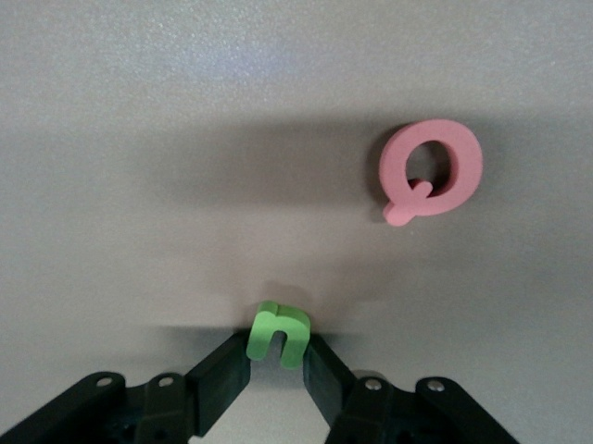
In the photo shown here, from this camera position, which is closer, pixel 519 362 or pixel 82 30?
pixel 82 30

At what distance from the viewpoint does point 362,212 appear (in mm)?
131

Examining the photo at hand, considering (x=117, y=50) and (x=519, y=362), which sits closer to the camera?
(x=117, y=50)

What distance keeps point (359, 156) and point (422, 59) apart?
0.119 ft

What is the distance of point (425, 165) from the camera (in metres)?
0.125

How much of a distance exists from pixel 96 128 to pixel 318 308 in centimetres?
10.5

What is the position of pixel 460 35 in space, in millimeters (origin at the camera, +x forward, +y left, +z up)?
(112, -51, 60)

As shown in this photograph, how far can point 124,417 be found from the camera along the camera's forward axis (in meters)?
0.099

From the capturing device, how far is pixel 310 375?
132 millimetres

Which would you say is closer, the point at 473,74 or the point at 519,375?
the point at 473,74

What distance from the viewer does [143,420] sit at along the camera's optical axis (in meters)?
0.091

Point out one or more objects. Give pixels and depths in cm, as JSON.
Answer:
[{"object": "small green letter", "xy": [278, 326], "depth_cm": 13.9}]

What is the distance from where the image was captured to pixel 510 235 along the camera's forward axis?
13.2cm

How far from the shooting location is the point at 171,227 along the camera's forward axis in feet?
0.444

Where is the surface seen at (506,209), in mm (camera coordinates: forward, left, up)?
(129, -75, 6)

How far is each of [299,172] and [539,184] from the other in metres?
0.085

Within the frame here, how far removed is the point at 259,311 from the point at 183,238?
4.0 cm

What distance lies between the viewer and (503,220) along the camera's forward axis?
0.429ft
